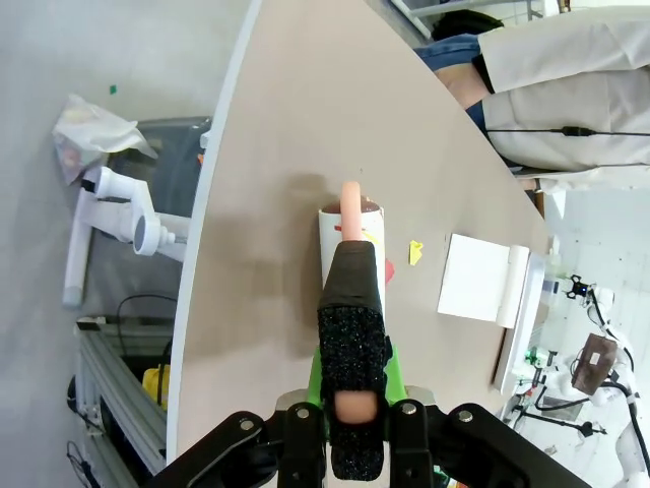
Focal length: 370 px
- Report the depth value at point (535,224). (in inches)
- 35.6 inches, roughly.
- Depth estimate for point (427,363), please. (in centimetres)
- 45.9 centimetres from the camera.
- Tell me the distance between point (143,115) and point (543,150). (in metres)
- I'd say 1.032 metres.
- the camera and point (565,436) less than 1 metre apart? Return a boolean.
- false
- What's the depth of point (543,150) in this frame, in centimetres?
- 66.3 centimetres from the camera.
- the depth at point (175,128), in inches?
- Roughly 30.9 inches from the viewpoint.
